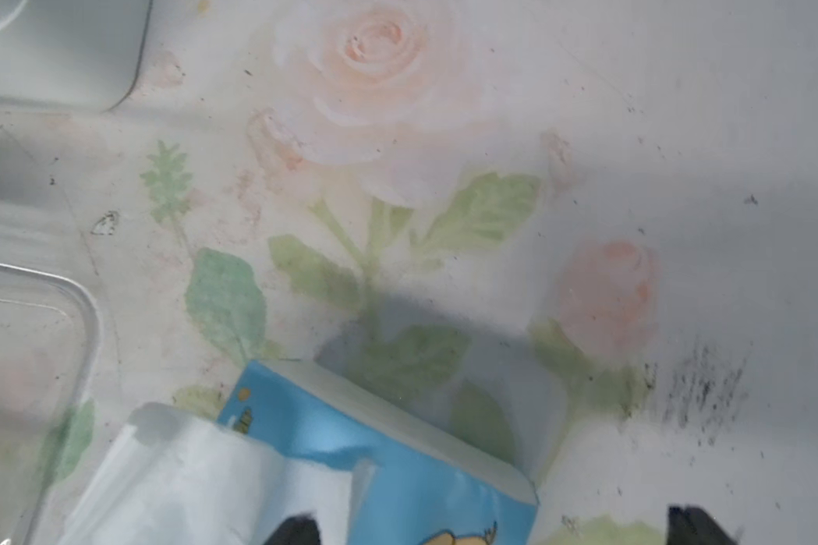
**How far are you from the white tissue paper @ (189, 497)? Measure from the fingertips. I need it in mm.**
82 mm

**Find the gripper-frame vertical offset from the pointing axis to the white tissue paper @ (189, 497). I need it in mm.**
down by 26 mm

